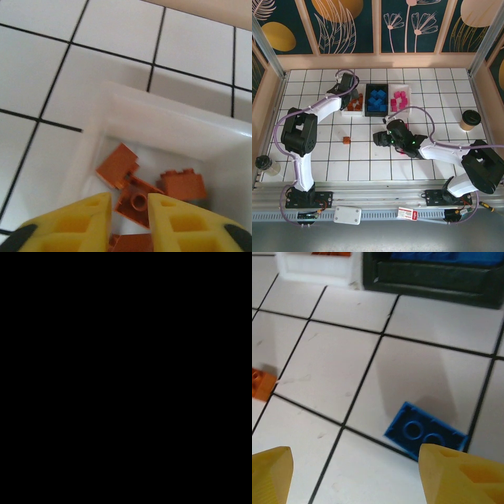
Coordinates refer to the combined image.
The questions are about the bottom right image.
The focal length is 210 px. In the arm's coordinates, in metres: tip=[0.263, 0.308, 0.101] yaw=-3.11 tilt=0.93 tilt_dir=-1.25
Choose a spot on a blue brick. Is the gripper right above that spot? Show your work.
Blue brick: at (426, 433)
Going straight down, the gripper lands at: (393, 462)
Offset right in the image ≈ 0.030 m
Offset up in the image ≈ 0.019 m
Image right, in the arm's axes = (cos(yaw), sin(yaw)) = (cos(-3.11), sin(-3.11)) = (-1.000, -0.032)
Image up, in the arm's axes = (-sin(yaw), cos(yaw)) = (0.032, -1.000)
Move = offset right * image right + offset up * image up = 0.030 * (-1.000, -0.032) + 0.019 * (0.032, -1.000) = (-0.029, -0.020) m
Goal = tip + move = (0.263, 0.308) + (-0.029, -0.020) = (0.234, 0.288) m
Length of the move = sqrt((-0.029)^2 + (-0.020)^2) = 0.035 m
Lined up (within 0.02 m)? 0.035 >= 0.02, so no
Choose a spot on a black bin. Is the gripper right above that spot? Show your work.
Black bin: at (435, 278)
Going straight down, the gripper lands at: (393, 462)
Offset right in the image ≈ 0.056 m
Offset up in the image ≈ 0.136 m
Image right, in the arm's axes = (cos(yaw), sin(yaw)) = (cos(-3.11), sin(-3.11)) = (-1.000, -0.032)
Image up, in the arm's axes = (-sin(yaw), cos(yaw)) = (0.032, -1.000)
Move = offset right * image right + offset up * image up = 0.056 * (-1.000, -0.032) + 0.136 * (0.032, -1.000) = (-0.052, -0.138) m
Goal = tip + move = (0.263, 0.308) + (-0.052, -0.138) = (0.211, 0.170) m
Length of the move = sqrt((-0.052)^2 + (-0.138)^2) = 0.147 m
Lined up (within 0.02 m)? 0.147 >= 0.02, so no
